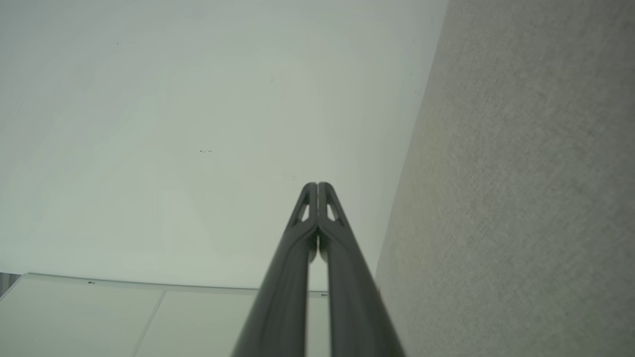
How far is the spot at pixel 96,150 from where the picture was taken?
Roughly 27.9 inches

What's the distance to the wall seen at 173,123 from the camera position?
Roughly 25.7 inches

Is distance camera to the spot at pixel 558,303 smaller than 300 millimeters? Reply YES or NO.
YES

